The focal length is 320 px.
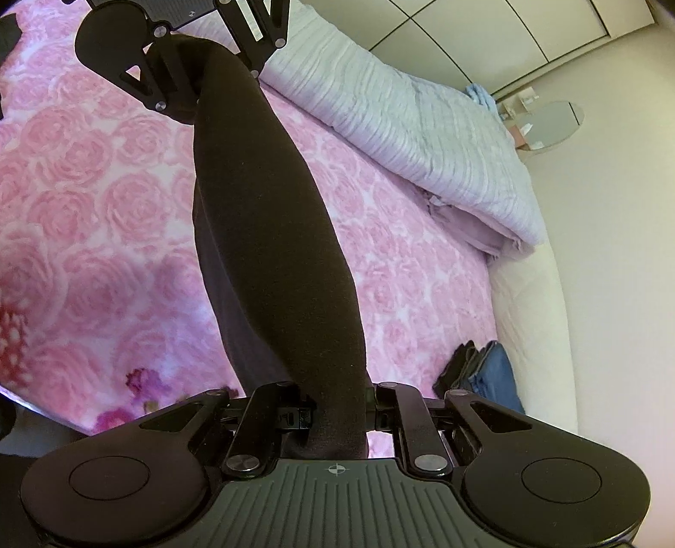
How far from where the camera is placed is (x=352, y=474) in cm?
5.4

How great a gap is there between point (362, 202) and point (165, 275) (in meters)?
0.560

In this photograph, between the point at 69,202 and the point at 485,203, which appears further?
the point at 485,203

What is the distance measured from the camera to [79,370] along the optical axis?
11.69 inches

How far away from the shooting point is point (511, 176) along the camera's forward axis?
1076 millimetres

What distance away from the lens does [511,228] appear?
107.2 cm

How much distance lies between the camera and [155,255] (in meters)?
0.428

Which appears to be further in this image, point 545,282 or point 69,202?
point 545,282

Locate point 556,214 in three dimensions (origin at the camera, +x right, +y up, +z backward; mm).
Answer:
(1159, 326, -1362)

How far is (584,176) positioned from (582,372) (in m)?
1.052

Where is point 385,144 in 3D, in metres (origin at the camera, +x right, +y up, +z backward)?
(0.145, 0.389, -0.889)

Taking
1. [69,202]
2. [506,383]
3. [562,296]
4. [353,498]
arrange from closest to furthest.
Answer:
[353,498]
[69,202]
[506,383]
[562,296]

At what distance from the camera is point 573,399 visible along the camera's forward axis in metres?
0.848

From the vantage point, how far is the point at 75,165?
1.214 feet

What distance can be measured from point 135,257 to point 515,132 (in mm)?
2135

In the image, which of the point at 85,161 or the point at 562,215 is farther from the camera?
the point at 562,215

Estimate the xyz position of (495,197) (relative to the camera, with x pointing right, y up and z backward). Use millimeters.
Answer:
(550, 272, -982)

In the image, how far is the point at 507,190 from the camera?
1.008m

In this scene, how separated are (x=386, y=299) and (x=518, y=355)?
2.111 ft

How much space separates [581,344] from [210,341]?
1.368 meters

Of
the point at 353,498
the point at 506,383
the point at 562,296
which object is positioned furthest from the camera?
the point at 562,296

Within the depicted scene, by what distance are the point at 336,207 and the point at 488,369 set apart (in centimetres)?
57.1

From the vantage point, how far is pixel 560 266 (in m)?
1.243
